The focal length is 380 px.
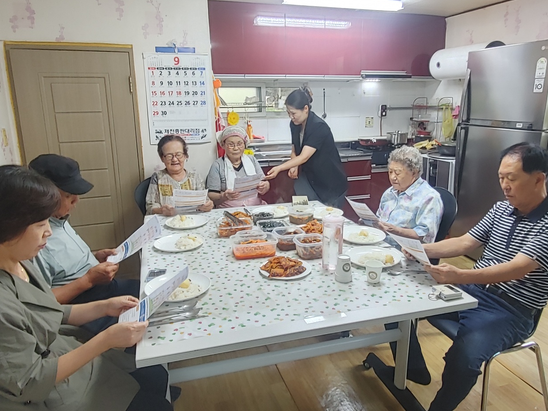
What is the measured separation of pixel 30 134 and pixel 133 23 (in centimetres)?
97

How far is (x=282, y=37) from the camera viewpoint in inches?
136

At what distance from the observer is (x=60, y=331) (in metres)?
1.15

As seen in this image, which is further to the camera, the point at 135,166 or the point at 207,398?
the point at 135,166

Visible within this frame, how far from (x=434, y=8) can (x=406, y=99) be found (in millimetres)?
1014

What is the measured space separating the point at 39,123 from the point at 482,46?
3.45 m

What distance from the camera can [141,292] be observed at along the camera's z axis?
1.22 meters

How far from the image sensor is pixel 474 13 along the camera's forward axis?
3.31 m

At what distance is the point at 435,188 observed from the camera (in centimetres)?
193

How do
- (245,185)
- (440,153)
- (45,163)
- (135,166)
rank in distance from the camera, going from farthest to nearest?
(440,153) → (135,166) → (245,185) → (45,163)

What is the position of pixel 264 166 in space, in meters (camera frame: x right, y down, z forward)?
(-0.08, -0.35, 3.39)

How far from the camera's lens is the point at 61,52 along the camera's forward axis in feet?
7.77

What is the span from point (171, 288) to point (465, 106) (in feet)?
9.73

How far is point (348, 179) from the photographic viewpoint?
3.67 metres

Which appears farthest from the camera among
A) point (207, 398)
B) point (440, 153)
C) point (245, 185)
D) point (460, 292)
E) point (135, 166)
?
point (440, 153)

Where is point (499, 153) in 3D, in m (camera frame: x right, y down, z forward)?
(1.68, -0.39, 2.82)

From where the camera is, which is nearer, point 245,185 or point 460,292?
point 460,292

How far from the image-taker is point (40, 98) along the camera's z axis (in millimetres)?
2397

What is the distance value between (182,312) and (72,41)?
209 centimetres

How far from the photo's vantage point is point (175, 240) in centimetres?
170

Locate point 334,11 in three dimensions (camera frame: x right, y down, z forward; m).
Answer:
(0.57, -1.81, 3.54)

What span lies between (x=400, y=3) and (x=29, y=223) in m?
3.05

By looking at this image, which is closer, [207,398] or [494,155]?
[207,398]
